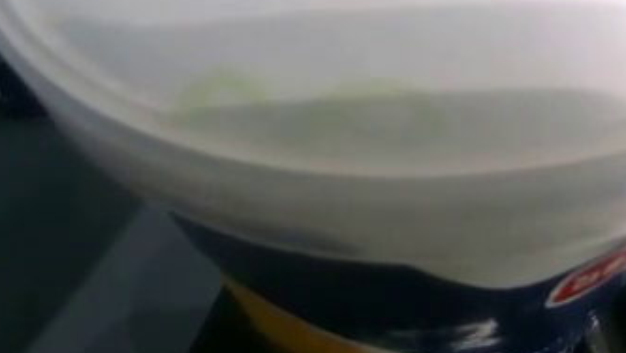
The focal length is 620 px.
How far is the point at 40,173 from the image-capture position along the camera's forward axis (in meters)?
0.336

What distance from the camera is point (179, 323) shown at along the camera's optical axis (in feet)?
0.920

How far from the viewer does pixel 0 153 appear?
1.132 ft

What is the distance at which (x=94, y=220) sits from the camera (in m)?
0.317

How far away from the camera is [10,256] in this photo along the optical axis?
30.6 centimetres

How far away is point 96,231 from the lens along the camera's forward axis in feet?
1.027

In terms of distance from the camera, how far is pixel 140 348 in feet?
0.900

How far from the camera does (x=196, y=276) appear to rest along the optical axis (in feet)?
0.967

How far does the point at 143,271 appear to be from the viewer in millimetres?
298

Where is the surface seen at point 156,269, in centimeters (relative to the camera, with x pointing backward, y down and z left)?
(-29.8, 4.4, 7.3)
